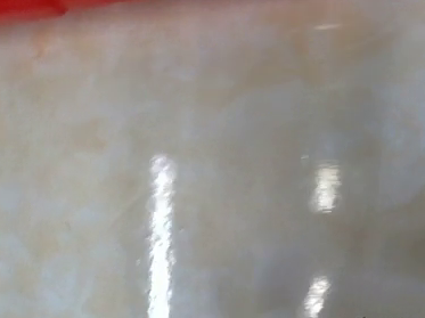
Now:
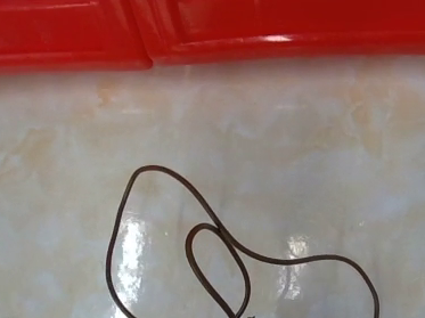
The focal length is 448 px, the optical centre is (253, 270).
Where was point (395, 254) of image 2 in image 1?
[341, 197]
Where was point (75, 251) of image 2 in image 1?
[34, 212]
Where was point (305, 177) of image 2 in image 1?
[244, 119]
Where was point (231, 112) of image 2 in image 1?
[164, 52]
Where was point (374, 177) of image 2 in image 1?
[315, 113]
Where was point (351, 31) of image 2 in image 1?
out of view
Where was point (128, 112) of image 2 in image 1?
[63, 62]
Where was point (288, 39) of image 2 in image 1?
out of view
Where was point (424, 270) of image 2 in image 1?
[371, 213]
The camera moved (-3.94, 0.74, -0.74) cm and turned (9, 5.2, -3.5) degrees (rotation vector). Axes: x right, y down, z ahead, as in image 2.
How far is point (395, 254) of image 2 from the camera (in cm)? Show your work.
In image 1: (341, 197)
Lens distortion: small
With the camera's turn undone = (341, 197) rotated by (-9, -5.2, 3.5) degrees = (301, 273)
Disparity in x = 301 - 395 = -94 px
Pixels from centre = 301 - 253 = 48 px
Depth = (focal length * move right - pixels from centre * move ahead) / disparity = (448 * (-3.94) - 48 * (-0.74)) / (-94) = (-1765.12 - (-35.52)) / (-94) = -1729.6 / (-94) = 18.4 cm
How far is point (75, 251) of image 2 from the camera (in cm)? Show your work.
In image 1: (34, 212)
Lens distortion: small
With the camera's turn undone = (34, 212) rotated by (-9, -5.2, 3.5) degrees = (-14, 267)
Disparity in x = -14 - 75 = -89 px
Pixels from centre = -14 - 253 = -267 px
Depth = (focal length * move right - pixels from centre * move ahead) / disparity = (448 * (-3.94) - (-267) * (-0.74)) / (-89) = (-1765.12 - 197.58) / (-89) = -1962.7 / (-89) = 22.1 cm
